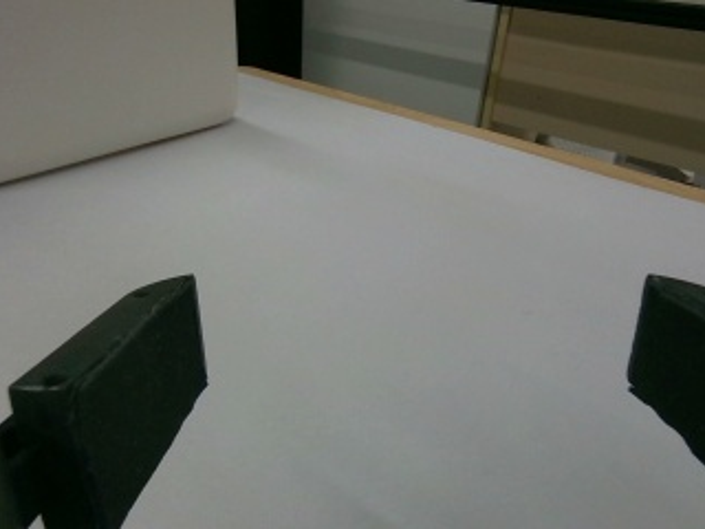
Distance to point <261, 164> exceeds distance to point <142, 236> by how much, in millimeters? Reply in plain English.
Close to 96 mm.
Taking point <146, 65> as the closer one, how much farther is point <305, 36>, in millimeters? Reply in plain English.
My estimate is 1409 mm.
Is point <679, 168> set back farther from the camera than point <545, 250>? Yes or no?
yes
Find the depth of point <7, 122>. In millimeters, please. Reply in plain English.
About 311 mm from the camera.
